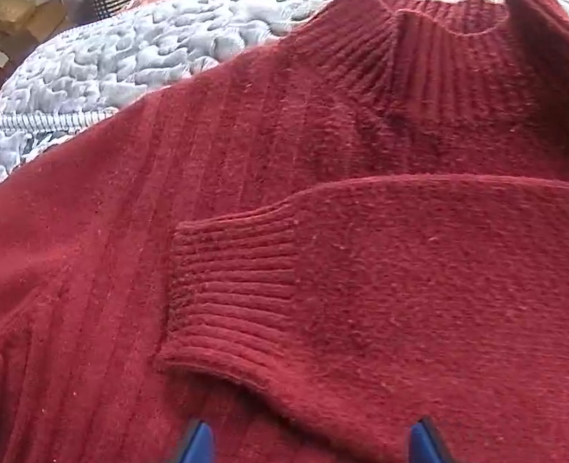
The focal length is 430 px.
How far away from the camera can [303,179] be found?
0.201m

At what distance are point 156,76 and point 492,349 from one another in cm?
27.1

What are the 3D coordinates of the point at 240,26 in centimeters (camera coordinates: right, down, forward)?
(-3.0, -14.0, 26.7)

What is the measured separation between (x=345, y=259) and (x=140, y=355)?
0.107 metres

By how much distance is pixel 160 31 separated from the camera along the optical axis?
31.5 cm

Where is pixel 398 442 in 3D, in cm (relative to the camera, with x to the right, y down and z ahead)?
(4.1, 7.3, 13.5)

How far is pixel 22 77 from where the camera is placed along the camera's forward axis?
391 millimetres

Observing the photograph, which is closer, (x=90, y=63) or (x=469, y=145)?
(x=469, y=145)

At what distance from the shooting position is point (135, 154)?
0.803 ft

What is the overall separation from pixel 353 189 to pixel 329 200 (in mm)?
11

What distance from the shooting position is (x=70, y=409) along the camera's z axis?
0.614 ft

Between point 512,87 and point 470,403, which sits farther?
point 512,87

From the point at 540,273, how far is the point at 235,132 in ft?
0.524

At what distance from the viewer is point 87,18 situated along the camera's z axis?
1.805 metres

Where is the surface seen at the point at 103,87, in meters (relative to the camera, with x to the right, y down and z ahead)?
(-0.145, -0.122, 0.313)

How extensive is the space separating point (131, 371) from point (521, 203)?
18.9cm

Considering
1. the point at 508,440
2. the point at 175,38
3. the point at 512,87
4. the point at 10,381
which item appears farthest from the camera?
the point at 175,38

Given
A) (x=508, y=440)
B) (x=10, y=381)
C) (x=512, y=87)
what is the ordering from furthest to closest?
(x=10, y=381)
(x=512, y=87)
(x=508, y=440)

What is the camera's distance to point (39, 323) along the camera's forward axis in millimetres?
213

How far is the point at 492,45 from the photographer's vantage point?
174mm

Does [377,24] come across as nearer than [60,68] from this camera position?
Yes

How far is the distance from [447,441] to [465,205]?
9.3cm

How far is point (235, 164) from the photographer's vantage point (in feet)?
0.707
